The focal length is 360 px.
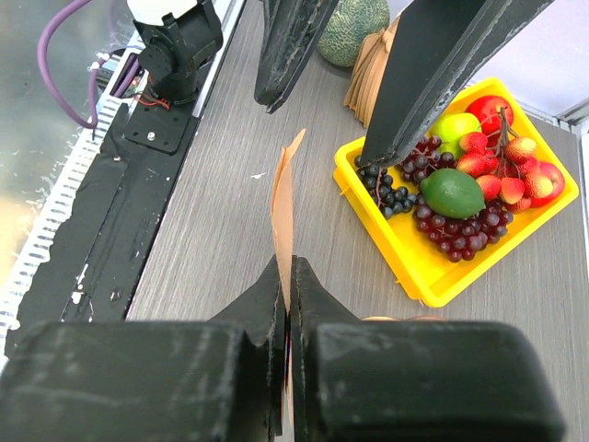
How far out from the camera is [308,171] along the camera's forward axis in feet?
1.746

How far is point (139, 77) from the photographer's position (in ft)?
1.648

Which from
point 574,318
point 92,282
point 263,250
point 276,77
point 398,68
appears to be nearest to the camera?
point 276,77

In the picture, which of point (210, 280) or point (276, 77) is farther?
point (210, 280)

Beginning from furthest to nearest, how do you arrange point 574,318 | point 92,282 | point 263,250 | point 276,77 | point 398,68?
point 574,318, point 263,250, point 92,282, point 398,68, point 276,77

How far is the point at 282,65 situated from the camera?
0.108m

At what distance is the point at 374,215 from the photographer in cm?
47.1

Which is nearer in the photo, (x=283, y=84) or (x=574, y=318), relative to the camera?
(x=283, y=84)

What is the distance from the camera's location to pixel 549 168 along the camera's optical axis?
0.566 m

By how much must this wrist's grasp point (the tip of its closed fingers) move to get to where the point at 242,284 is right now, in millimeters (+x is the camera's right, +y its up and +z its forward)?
(-65, -62, 308)

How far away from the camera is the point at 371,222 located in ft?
1.627

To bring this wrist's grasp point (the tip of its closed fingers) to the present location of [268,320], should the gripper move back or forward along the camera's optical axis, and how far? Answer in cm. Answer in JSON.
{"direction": "back", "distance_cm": 6.9}

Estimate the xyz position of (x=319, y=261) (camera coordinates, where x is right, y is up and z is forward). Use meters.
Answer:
(0.033, -0.056, 0.495)

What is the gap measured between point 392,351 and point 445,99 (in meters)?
0.107

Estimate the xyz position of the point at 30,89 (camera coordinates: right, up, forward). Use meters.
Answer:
(-0.339, 0.167, 0.456)

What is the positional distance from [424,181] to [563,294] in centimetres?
33.3

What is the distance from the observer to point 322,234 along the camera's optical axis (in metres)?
0.508

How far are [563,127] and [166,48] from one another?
798 mm

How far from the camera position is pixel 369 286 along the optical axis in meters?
0.504

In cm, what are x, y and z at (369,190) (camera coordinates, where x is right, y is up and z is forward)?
(10.2, 4.3, 50.3)

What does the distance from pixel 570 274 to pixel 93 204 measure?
74.8 centimetres

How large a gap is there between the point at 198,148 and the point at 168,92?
8.0cm

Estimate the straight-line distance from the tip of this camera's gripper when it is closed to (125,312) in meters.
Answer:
0.339

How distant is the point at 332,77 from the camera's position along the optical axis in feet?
1.967

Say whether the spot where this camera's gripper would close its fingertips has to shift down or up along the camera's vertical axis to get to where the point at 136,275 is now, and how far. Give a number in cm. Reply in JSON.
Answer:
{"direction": "down", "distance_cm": 4.7}

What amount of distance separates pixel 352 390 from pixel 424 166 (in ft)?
1.779
